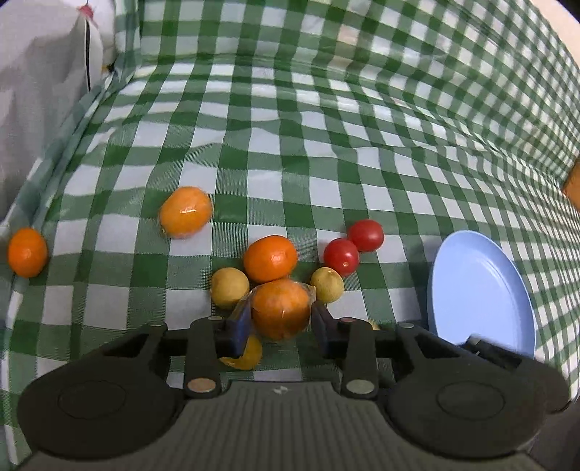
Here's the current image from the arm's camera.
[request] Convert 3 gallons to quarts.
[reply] Three gallons is 12 quarts.
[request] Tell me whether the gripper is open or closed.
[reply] The gripper is partly open, with its fingers on either side of a round orange item.
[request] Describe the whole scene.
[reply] A black gripper reaches over a green and white checked cloth, with a round orange item between its fingers. More round orange items, some small yellowish-brown ones and two red ones are scattered nearby. A pale blue dish sits on the right.
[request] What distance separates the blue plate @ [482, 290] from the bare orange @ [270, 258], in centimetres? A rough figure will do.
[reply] 26
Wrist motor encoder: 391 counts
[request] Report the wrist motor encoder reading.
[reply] The wrist motor encoder reads 391 counts.
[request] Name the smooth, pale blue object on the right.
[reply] A plate or shallow dish
